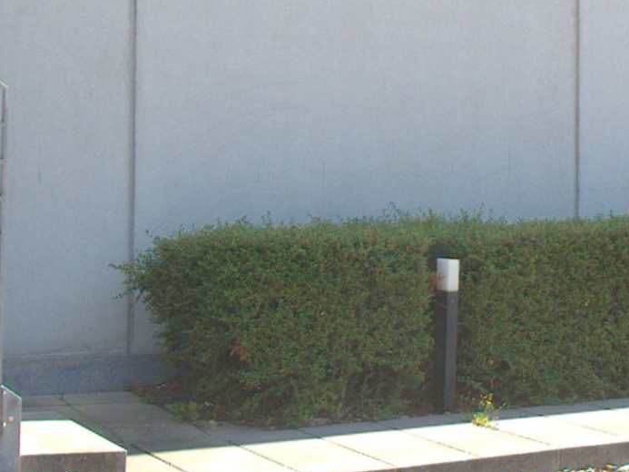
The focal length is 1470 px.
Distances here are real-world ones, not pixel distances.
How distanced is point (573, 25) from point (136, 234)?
10.0ft

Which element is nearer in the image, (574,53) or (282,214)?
(282,214)

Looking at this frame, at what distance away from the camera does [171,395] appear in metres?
7.54

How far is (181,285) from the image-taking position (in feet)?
23.8

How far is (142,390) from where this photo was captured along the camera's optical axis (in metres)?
7.69

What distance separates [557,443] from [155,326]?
2.42m

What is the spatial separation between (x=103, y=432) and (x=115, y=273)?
1.95 metres

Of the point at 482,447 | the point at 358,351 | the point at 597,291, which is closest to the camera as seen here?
the point at 482,447

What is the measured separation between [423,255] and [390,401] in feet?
2.40

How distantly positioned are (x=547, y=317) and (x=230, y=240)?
1.79m

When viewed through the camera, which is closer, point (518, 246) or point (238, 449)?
point (518, 246)

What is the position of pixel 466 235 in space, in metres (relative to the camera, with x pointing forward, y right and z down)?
(7.49, 0.78, 0.00)

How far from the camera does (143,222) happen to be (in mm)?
7844

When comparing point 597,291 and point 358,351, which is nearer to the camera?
point 358,351

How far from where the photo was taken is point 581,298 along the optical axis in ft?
24.9

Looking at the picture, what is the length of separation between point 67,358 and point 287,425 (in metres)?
1.41

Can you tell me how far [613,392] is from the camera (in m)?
7.74

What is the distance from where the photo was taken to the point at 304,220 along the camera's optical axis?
8.24m

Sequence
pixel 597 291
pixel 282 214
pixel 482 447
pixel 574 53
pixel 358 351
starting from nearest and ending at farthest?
pixel 482 447 → pixel 358 351 → pixel 597 291 → pixel 282 214 → pixel 574 53

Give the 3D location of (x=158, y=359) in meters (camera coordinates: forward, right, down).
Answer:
(7.85, -0.82, 0.62)

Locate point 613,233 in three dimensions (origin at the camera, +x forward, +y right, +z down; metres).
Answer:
(7.60, 1.56, -0.01)

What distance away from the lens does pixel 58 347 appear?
7.67 meters

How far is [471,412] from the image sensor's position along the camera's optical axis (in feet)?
23.4
